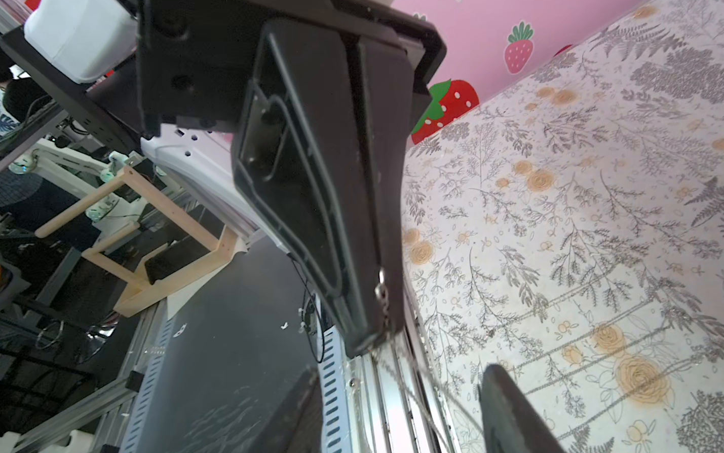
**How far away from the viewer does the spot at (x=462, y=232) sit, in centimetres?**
Depth: 50.4 centimetres.

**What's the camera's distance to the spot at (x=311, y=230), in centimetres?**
I'd estimate 11.3 centimetres.

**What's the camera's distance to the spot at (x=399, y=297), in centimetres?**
Its depth is about 9.4 centimetres.

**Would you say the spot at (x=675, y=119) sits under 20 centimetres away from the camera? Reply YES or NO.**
NO

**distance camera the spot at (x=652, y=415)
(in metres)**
The spot at (x=652, y=415) sits about 0.282 metres away.

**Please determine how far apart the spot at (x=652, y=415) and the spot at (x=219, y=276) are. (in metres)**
Straight line: 0.742 metres.

